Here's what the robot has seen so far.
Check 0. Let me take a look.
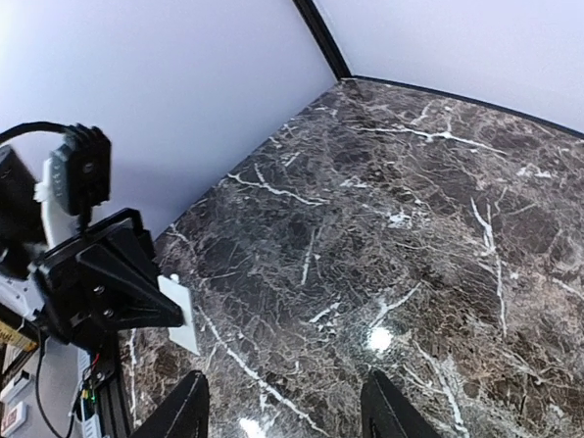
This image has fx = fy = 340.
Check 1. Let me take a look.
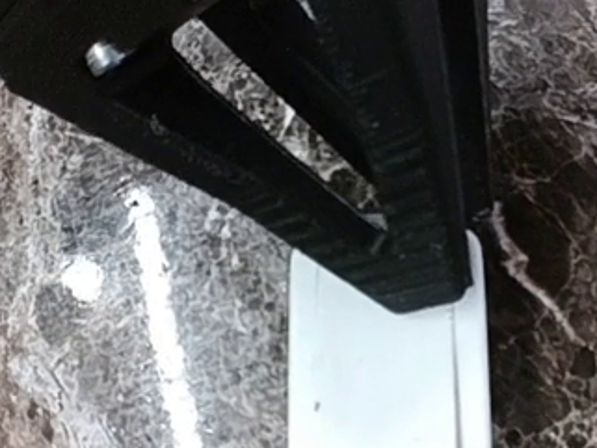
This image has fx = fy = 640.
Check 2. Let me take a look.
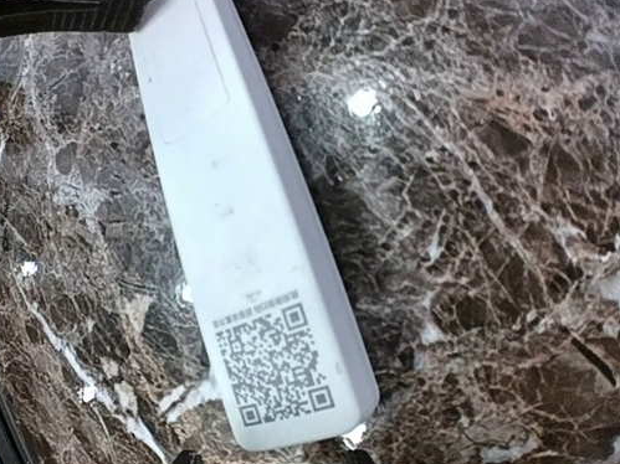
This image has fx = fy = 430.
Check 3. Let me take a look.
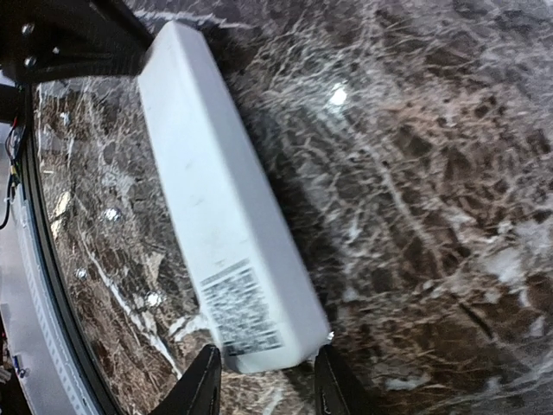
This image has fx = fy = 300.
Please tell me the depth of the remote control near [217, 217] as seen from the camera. About 3.7 inches.
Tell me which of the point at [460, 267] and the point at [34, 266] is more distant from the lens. The point at [34, 266].
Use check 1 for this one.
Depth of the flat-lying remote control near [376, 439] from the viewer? About 4.0 inches.
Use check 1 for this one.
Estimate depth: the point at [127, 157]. About 6.4 inches.
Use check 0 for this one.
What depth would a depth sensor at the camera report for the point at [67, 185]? About 6.6 inches.
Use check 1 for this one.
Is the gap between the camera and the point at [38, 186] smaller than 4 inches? No.
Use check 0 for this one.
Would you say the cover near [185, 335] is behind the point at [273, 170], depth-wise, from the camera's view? No.
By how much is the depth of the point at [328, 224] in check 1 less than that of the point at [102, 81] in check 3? 3.5 inches.
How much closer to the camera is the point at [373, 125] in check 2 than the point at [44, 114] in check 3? 6.4 inches.
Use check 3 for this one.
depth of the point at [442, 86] About 3.1 inches.
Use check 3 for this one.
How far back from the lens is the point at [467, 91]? About 2.9 inches.
